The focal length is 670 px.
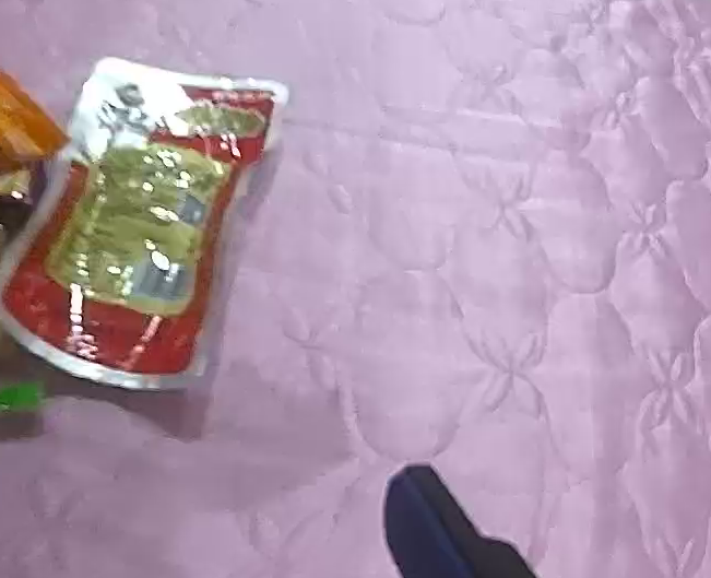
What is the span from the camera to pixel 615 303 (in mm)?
263

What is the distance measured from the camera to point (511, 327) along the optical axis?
24.9cm

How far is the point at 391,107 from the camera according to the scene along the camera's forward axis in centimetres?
29.6

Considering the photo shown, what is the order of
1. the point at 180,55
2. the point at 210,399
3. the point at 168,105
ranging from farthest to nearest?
the point at 180,55 > the point at 168,105 > the point at 210,399

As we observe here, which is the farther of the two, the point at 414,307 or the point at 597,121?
the point at 597,121

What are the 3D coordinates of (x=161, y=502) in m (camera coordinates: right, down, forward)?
(-0.058, 0.067, 0.195)

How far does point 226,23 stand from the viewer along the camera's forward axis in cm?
30.9

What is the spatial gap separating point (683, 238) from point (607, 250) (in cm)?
4.7

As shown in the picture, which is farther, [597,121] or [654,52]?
[654,52]

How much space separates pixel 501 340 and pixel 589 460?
0.182ft

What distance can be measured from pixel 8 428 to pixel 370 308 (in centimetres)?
13.3

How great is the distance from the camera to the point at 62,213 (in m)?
0.22

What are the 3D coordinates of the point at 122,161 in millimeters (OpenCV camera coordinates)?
(-90, -51, 247)

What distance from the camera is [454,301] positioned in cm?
25.1

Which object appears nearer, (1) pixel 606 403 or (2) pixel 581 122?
(1) pixel 606 403

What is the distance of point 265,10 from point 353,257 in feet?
0.50

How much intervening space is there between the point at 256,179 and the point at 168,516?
0.14 metres

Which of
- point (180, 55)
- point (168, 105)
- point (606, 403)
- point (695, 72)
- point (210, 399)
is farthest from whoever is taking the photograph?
point (695, 72)

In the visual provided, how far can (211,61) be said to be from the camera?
29.4cm

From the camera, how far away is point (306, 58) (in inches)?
11.94

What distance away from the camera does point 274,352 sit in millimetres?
228

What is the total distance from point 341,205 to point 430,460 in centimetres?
10.4

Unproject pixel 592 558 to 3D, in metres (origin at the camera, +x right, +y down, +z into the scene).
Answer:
(0.088, 0.090, 0.210)
